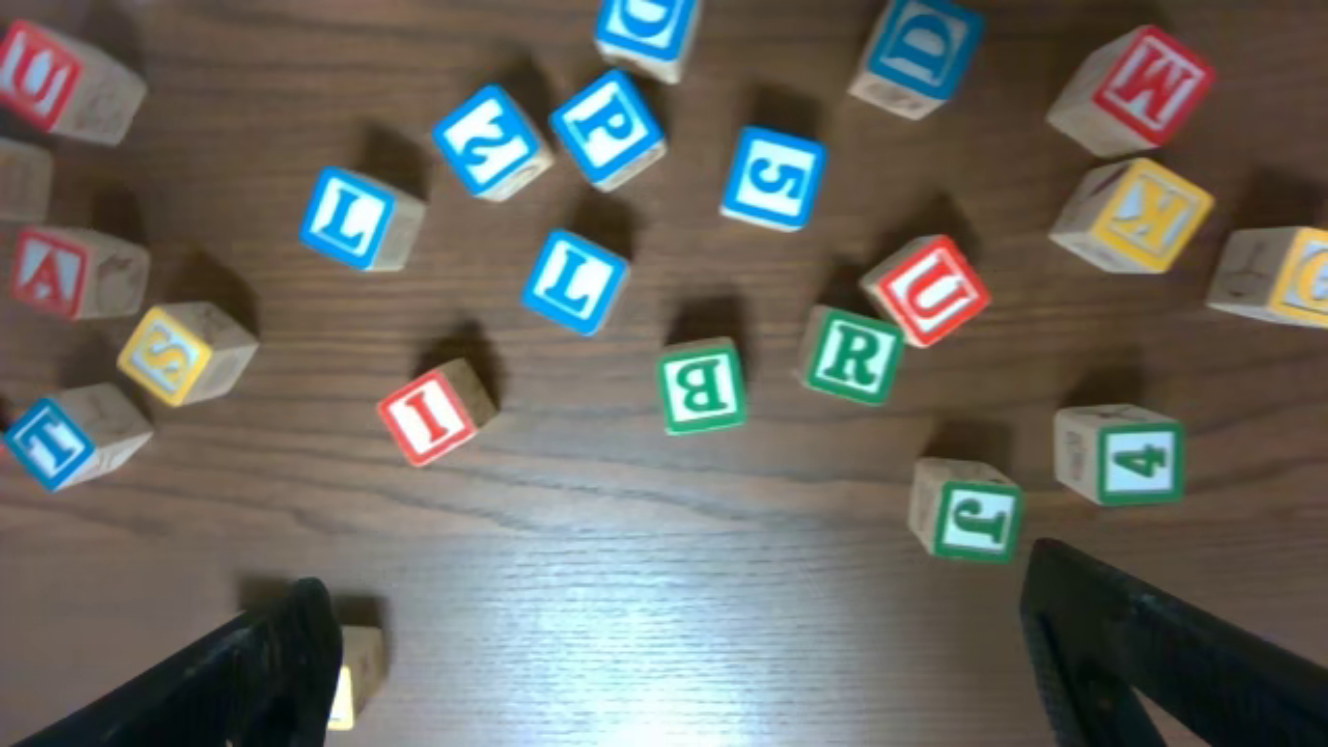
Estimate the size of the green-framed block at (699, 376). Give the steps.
Actual size ≈ 3.3 cm
Edges: (694, 344), (708, 430)
Apparent size = √((708 - 694)² + (430 - 344)²) = 87 px
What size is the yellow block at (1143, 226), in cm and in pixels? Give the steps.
Actual size ≈ 3.1 cm
Edges: (1125, 255), (1176, 175)
Apparent size = √((1176 - 1125)² + (255 - 175)²) = 95 px
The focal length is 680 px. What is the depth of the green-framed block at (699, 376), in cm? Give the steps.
Distance from the camera = focal length × actual size / apparent size = 680 × 3.3 / 87 = 25.8 cm
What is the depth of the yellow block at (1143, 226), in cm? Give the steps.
Distance from the camera = focal length × actual size / apparent size = 680 × 3.1 / 95 = 22.2 cm
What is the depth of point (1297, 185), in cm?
25.3
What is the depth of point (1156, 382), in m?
0.27
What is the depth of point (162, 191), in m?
0.28
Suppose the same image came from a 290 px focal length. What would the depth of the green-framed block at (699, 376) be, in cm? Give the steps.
Distance from the camera = focal length × actual size / apparent size = 290 × 3.3 / 87 = 11.0 cm
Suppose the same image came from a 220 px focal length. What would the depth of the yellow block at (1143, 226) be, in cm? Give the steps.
Distance from the camera = focal length × actual size / apparent size = 220 × 3.1 / 95 = 7.2 cm
